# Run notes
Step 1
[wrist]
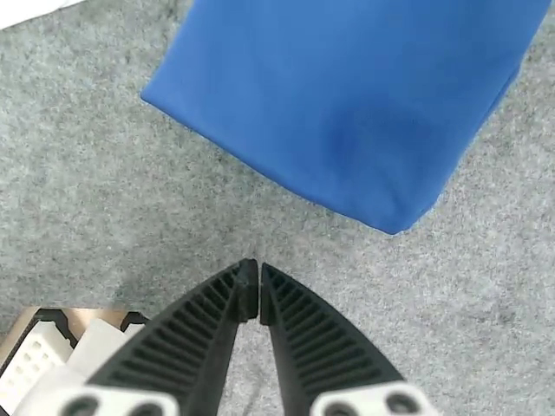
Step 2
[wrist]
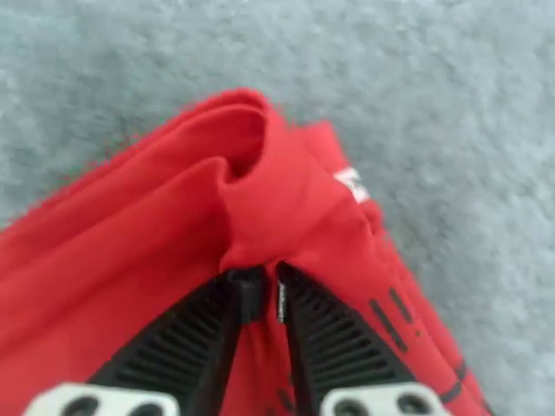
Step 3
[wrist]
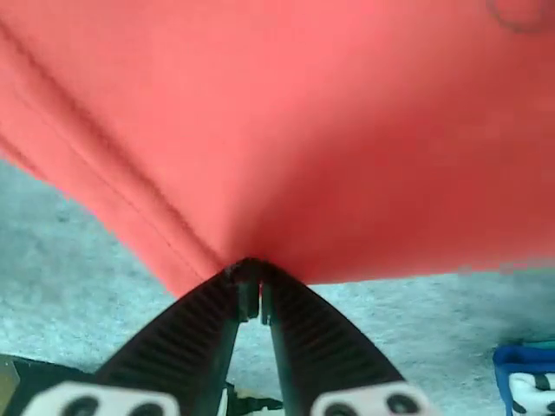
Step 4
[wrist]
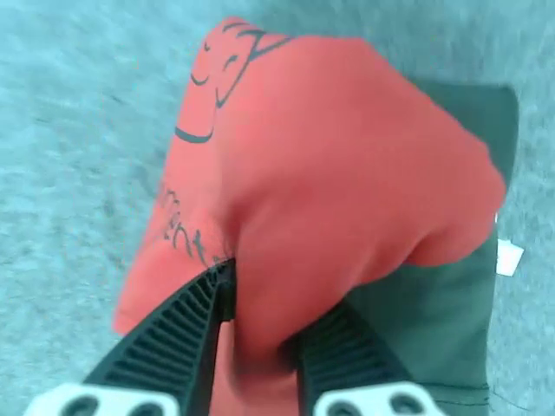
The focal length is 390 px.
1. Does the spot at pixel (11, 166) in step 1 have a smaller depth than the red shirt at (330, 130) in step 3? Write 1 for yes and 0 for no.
0
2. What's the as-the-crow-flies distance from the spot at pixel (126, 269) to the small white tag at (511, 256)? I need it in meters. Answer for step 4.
Roughly 0.258 m.
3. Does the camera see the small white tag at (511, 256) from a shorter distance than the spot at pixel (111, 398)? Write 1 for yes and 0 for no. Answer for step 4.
0
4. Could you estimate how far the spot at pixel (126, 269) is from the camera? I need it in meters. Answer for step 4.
Roughly 0.260 m.
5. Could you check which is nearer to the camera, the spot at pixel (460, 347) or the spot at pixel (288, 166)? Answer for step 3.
The spot at pixel (288, 166).
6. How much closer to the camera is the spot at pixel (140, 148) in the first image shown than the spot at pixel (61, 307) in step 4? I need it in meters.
0.036 m.
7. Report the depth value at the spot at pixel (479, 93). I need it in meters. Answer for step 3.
Roughly 0.096 m.
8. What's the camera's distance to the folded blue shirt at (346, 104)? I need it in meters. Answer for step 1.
Roughly 0.182 m.
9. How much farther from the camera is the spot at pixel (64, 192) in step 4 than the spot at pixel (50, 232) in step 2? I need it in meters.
0.144 m.
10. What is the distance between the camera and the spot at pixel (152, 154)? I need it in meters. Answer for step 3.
Roughly 0.116 m.
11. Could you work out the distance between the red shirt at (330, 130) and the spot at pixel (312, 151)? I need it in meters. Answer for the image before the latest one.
Roughly 0.008 m.
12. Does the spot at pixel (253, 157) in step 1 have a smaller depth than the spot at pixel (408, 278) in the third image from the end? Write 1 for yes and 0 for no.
0
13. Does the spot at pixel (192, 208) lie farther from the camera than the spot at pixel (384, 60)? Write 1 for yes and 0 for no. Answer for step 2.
0
